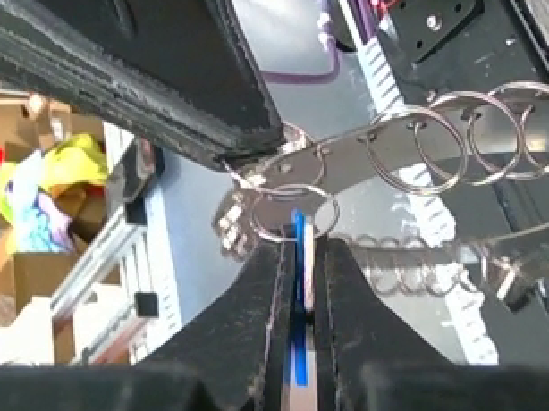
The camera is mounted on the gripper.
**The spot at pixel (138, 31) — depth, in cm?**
14.7 cm

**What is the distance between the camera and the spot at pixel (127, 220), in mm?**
837 mm

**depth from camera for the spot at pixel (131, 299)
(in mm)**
788 mm

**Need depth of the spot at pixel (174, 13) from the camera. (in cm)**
15.1 cm

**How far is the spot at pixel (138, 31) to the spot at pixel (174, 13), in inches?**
0.4 in

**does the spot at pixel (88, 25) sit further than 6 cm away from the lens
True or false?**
True

